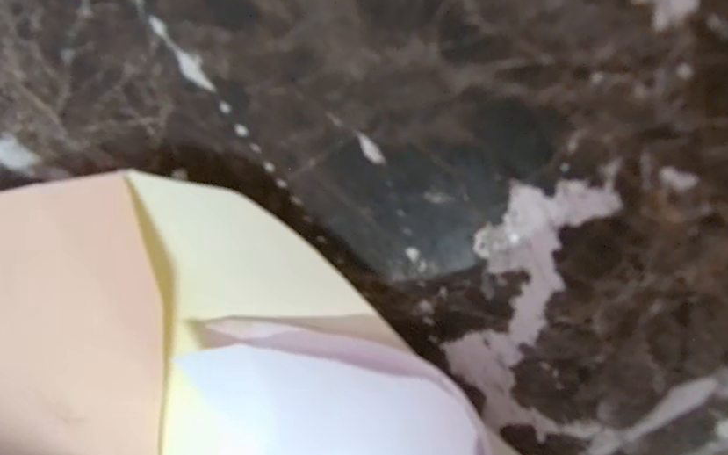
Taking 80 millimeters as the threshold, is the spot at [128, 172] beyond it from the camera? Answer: Yes.
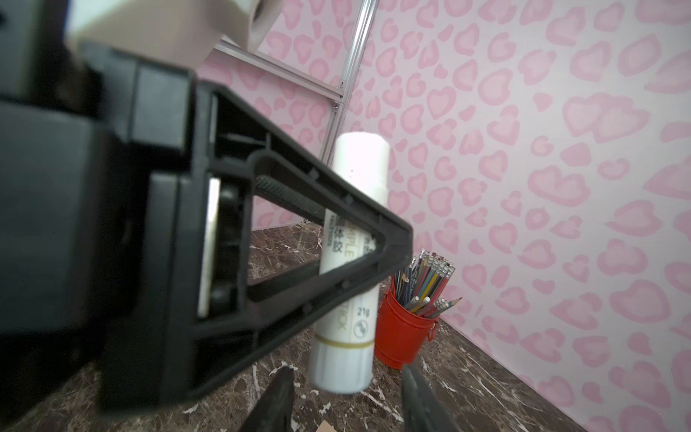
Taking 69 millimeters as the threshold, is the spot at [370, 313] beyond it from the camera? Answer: Yes.
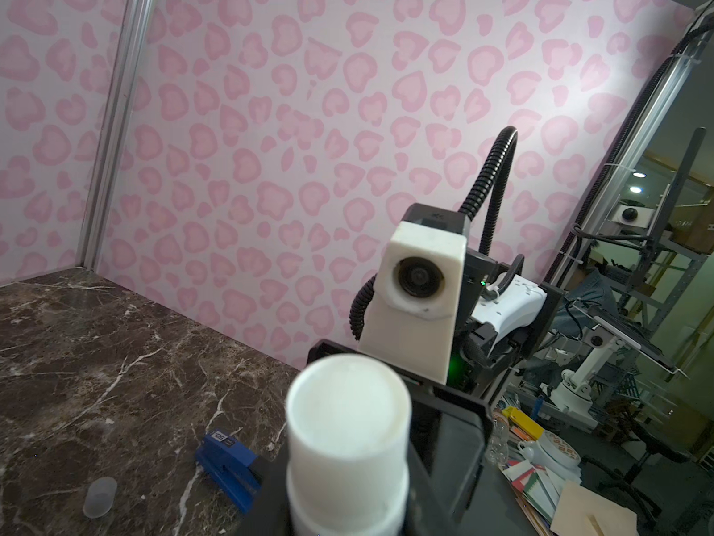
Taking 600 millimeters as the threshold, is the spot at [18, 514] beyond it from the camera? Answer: No.
